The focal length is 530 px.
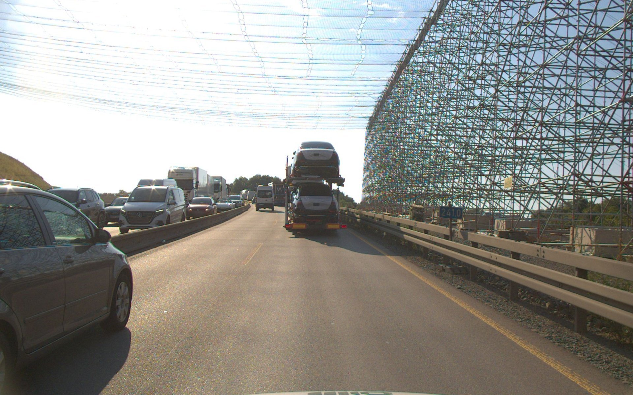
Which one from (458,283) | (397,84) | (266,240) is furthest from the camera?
(397,84)

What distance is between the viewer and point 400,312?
7262 millimetres

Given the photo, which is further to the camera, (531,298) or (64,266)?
(531,298)

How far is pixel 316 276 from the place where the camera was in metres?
10.4

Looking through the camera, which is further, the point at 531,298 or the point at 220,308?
the point at 531,298

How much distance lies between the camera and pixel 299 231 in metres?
21.1

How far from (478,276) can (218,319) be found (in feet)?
18.6

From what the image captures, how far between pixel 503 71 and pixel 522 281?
58.5 feet

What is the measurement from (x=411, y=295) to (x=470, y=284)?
1.74 meters

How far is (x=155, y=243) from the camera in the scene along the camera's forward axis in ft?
54.6

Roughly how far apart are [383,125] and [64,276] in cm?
6780

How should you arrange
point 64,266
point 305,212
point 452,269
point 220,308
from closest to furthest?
point 64,266 → point 220,308 → point 452,269 → point 305,212

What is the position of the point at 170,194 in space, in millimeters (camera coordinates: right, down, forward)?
(-6530, 11, 22954)

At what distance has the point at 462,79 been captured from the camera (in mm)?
36156

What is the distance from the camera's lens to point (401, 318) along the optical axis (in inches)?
264

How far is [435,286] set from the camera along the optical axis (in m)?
9.39

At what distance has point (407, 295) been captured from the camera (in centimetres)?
854

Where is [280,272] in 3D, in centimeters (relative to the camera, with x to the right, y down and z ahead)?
(-84, 153, 1084)

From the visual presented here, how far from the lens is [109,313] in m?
5.55

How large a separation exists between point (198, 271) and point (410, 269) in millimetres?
4485

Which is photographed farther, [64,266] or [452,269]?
[452,269]

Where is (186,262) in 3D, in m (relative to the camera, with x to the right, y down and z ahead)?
(-3.15, 1.51, 12.39)

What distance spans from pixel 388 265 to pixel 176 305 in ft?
19.3
